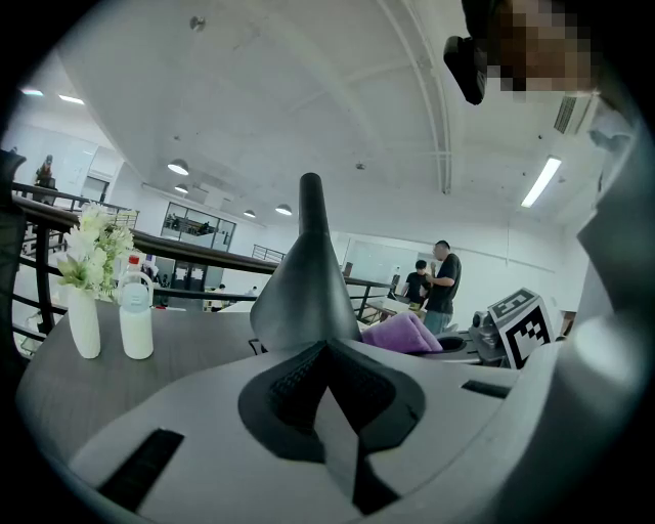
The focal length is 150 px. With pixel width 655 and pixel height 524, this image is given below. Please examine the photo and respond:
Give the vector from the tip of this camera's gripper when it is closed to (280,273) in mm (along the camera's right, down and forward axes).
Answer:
(-57, -40, 49)

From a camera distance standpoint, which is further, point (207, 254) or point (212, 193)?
point (212, 193)

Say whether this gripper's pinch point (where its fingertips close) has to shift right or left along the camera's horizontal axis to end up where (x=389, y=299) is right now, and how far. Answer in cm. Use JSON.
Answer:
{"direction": "right", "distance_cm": 80.6}

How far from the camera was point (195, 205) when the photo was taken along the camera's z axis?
4.608 meters

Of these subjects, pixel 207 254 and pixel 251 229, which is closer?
pixel 207 254

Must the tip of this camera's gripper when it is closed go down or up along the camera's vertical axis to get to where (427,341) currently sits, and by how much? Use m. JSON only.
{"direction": "down", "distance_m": 0.054}

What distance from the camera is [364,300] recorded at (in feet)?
6.989

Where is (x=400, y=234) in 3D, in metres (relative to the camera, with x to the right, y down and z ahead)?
(1.704, -0.606, 3.317)

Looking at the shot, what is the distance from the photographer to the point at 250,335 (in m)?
0.537

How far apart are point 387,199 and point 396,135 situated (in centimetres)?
165.1

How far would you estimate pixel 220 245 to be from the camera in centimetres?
554.1

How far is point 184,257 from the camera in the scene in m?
0.546

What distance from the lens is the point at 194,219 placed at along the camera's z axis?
482.2cm

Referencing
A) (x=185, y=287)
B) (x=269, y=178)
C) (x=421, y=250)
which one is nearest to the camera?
(x=421, y=250)

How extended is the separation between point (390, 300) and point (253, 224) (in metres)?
6.155

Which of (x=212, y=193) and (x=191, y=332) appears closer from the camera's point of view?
(x=191, y=332)

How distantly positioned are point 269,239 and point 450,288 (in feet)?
19.723

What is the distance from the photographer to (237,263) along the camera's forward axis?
2.392ft

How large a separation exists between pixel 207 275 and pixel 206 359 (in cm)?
737.2

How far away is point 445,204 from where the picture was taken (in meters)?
2.826

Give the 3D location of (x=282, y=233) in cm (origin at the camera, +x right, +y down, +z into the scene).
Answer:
(-169.7, -106.1, 580.0)

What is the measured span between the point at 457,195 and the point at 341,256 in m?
3.536

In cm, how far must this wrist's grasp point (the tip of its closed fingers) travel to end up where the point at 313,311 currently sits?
3.5

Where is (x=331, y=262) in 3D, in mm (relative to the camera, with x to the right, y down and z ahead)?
(5, 2, 178)

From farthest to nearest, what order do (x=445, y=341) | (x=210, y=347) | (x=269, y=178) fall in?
(x=269, y=178) > (x=210, y=347) > (x=445, y=341)

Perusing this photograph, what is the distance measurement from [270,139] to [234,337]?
3.813 m

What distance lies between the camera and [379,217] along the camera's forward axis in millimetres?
3684
